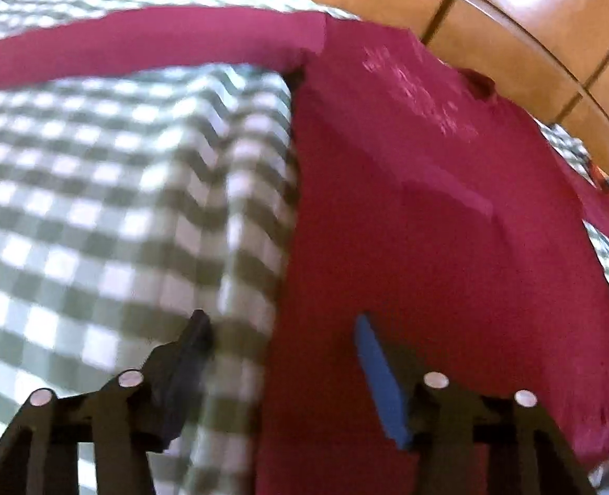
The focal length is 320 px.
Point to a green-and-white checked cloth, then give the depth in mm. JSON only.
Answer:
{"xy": [46, 213], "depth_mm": 119}

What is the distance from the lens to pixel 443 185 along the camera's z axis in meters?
0.209

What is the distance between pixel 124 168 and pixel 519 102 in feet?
2.268

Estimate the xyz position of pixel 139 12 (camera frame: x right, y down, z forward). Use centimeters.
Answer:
(-14.2, -20.8, 20.1)

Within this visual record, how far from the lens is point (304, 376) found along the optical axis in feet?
0.392

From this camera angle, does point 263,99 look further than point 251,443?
Yes

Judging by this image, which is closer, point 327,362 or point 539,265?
point 327,362

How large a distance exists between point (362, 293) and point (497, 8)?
0.575 meters

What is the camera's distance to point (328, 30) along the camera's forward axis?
0.276m

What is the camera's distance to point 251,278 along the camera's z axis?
13.1cm

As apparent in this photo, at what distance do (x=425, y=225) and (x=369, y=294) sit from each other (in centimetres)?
6.5

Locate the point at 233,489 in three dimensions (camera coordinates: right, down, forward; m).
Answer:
(-0.024, 0.089, 0.091)

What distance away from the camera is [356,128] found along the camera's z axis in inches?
8.10

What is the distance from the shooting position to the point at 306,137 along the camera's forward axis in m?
0.188

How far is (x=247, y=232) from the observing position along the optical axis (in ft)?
0.456

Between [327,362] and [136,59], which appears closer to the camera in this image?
[327,362]

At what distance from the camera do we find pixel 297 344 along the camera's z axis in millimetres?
126

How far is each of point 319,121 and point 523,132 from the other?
13.19 inches
